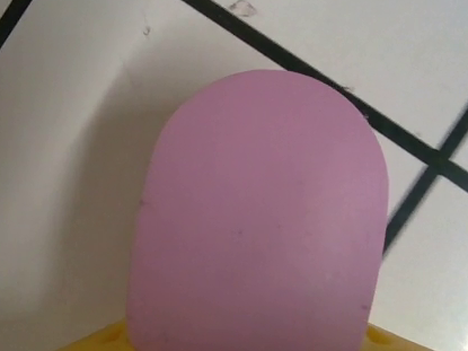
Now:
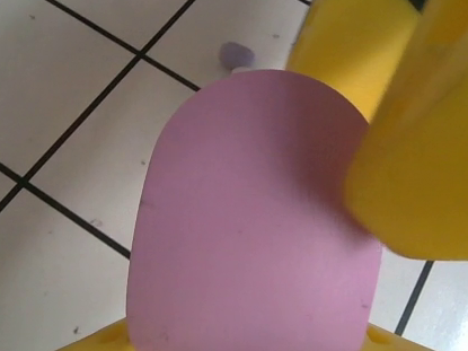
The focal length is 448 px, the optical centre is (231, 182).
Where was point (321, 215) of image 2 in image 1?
moved
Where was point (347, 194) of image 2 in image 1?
moved
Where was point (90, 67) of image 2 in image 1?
out of view
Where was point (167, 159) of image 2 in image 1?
moved
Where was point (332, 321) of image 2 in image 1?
moved
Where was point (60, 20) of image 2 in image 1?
out of view
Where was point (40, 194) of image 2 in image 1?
out of view
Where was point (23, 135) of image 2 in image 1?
out of view
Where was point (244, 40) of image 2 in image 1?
out of view
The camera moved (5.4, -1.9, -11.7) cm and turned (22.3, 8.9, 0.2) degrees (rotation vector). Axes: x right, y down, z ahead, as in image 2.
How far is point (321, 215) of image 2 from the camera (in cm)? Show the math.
Same point in image 1: it moved, so can't triangulate
Estimated depth ≈ 6.8 cm
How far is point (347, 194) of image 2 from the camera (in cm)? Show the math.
Same point in image 1: it moved, so can't triangulate
Estimated depth ≈ 6.6 cm
